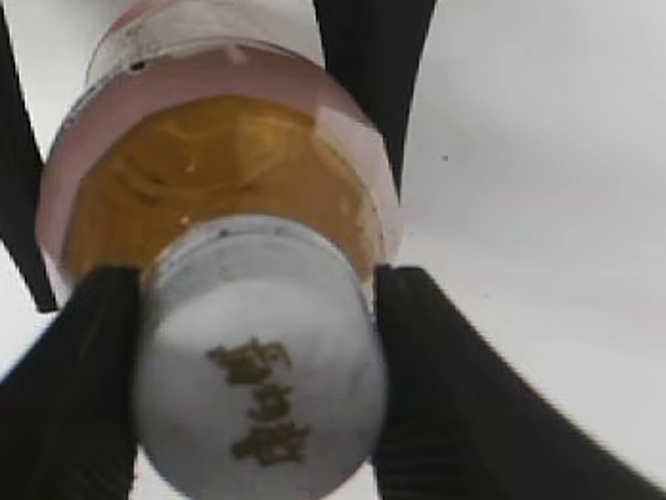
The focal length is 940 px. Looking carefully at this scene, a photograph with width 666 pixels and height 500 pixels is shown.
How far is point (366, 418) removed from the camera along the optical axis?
10.5cm

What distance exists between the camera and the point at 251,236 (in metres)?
0.110

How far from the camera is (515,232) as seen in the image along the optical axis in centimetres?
34.0

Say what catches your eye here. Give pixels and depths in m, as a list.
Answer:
- white cap (259, 382): 0.102 m

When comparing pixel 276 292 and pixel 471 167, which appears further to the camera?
pixel 471 167

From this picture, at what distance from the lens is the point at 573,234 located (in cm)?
34.4

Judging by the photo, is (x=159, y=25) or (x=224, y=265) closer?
(x=224, y=265)

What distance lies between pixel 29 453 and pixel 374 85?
0.105 metres

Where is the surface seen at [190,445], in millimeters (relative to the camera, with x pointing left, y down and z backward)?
(15, 21, -103)

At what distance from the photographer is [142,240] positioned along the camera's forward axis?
0.132 metres

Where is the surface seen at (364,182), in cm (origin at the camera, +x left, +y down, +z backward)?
(-0.5, -1.0, -14.6)

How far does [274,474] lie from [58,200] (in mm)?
62

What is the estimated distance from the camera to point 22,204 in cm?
15.8

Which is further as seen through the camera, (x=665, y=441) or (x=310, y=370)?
(x=665, y=441)

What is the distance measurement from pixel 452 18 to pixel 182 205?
20.3 centimetres

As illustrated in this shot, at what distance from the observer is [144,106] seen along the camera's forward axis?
139mm

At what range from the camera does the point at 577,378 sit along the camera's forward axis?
361 mm
